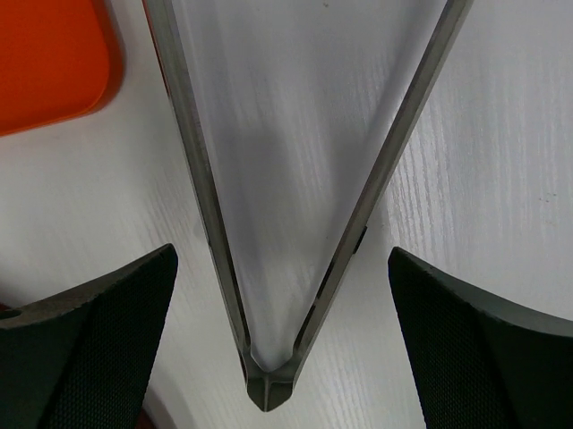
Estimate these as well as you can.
- Suppose each object is pasted where the other one was. Is the metal tweezers at (269, 389) now to the left or right of the orange lid at (60, 57)?
- left
- If a sheet were pulled sideways across the picture so it covered the orange lid at (60, 57) before the metal tweezers at (269, 389), which side would it come from, right or left?
- left
- If someone viewed this photo upside down, would the metal tweezers at (269, 389) look higher than the orange lid at (60, 57) to them?
- yes
